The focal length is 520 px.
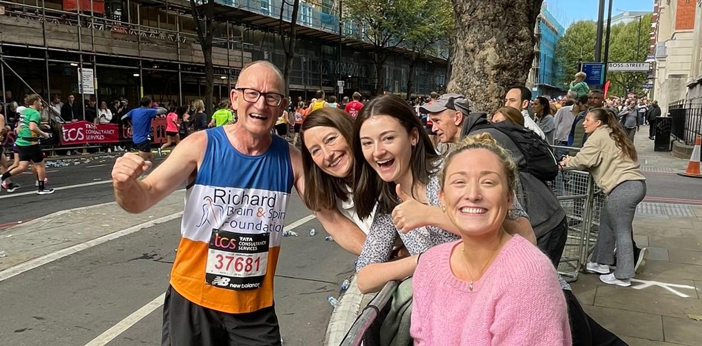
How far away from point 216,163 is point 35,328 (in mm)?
2810

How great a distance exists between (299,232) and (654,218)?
5582 mm

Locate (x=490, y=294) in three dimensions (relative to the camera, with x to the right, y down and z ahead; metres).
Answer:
(0.45, 0.39, 1.68)

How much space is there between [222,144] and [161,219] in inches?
226

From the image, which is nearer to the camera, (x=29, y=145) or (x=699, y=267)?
(x=699, y=267)

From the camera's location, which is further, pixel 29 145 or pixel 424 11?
pixel 424 11

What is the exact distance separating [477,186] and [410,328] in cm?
61

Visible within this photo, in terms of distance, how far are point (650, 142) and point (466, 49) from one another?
2235 cm

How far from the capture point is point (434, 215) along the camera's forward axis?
2.03m

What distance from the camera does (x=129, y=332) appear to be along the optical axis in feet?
13.4

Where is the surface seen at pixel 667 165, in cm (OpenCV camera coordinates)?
(911, -21, 1501)

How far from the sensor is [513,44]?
18.3 ft

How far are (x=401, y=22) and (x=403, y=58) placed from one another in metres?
14.5

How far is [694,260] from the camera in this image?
19.8 ft

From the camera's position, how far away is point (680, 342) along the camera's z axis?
3980 mm

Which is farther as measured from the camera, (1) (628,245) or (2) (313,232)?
(2) (313,232)

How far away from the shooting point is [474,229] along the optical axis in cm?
176

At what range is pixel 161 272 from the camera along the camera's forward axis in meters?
5.50

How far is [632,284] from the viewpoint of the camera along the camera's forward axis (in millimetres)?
5250

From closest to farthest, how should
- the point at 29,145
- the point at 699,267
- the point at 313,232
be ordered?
the point at 699,267 < the point at 313,232 < the point at 29,145

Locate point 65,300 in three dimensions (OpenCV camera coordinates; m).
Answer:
(-2.59, 1.16, 4.73)

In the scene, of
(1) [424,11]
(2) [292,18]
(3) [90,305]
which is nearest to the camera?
(3) [90,305]

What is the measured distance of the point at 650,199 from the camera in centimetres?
988
